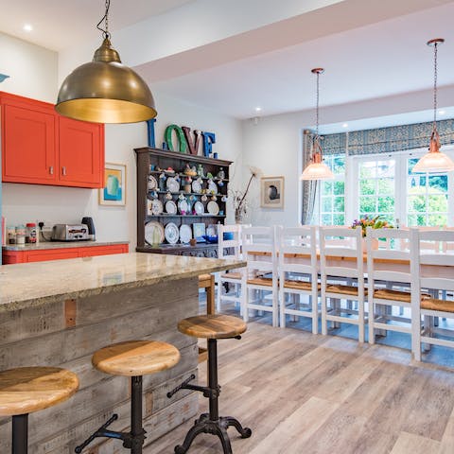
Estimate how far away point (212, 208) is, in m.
6.56
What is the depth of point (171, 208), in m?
5.85
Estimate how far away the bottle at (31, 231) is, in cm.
413.7
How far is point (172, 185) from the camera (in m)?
5.84
